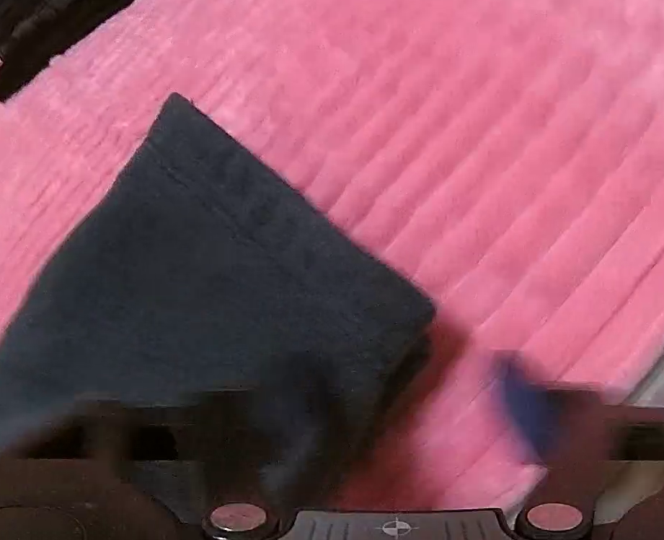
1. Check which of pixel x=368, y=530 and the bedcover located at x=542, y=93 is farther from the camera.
bedcover located at x=542, y=93
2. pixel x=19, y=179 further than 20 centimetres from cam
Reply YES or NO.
YES.
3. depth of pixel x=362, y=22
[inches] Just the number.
10.8
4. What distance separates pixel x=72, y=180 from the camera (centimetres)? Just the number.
35.3
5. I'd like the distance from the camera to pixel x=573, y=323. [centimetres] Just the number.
17.1
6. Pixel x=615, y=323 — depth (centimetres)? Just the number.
16.4
